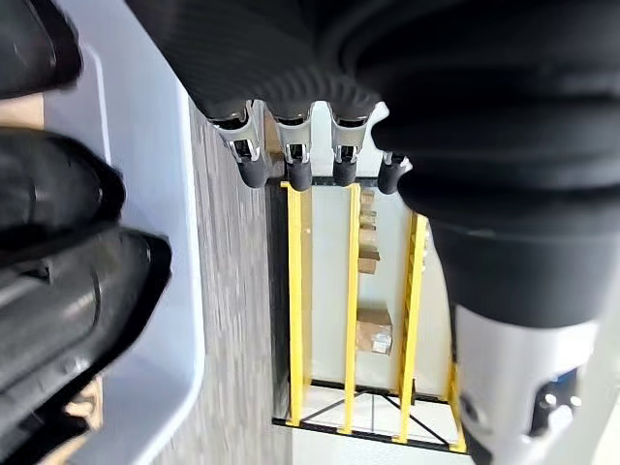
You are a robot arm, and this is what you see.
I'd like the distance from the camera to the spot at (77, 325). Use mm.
In this image, the depth of the spot at (77, 325) is roughly 219 millimeters.
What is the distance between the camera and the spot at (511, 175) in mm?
The camera sees the spot at (511, 175) at a depth of 50 millimeters.
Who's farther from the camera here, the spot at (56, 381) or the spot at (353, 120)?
Of the spot at (56, 381) and the spot at (353, 120), the one farther from the camera is the spot at (56, 381).
